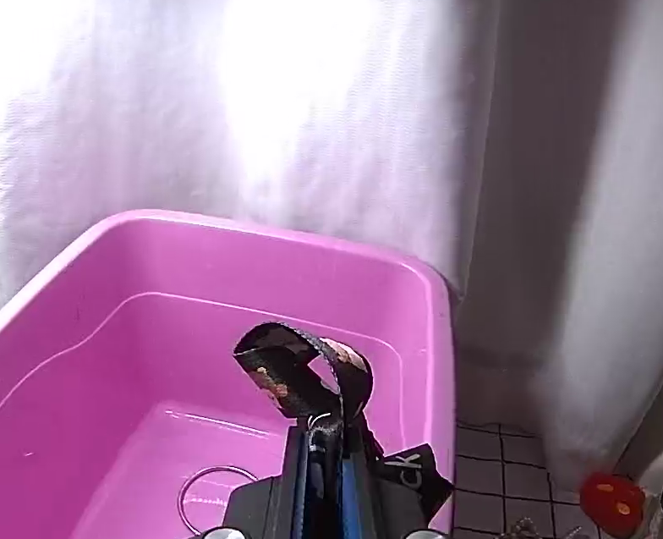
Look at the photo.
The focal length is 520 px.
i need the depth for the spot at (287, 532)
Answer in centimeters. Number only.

7.9

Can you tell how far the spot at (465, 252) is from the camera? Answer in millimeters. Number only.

338

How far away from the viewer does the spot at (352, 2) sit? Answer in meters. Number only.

0.269

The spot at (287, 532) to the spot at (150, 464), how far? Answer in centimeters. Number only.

37.0

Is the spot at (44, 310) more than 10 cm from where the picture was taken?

yes

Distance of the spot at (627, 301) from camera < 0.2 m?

no

